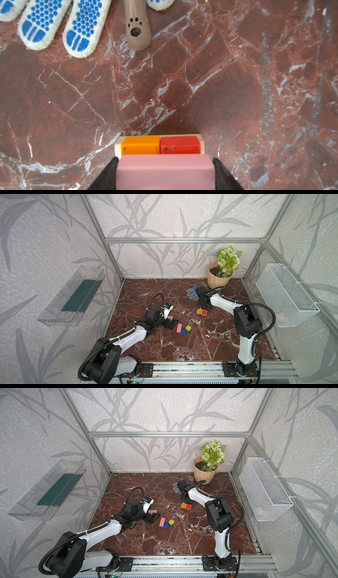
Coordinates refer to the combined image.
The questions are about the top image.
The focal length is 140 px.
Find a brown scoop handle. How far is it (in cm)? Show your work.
Location: (134, 13)
Endpoints: (124, 5), (145, 3)
Apparent size = √((145 − 124)² + (5 − 3)²) = 21 px
Real size ≈ 1.8 cm
Depth = focal length × real size ÷ apparent size = 140 × 1.8 ÷ 21 = 12.0 cm
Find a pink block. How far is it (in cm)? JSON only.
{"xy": [165, 180], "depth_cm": 8.5}
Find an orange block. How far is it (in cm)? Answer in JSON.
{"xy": [140, 144], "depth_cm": 10.3}
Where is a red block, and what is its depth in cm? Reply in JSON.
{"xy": [180, 144], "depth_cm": 10.4}
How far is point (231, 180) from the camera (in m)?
0.071
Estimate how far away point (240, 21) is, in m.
0.121
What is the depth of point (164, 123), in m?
0.129
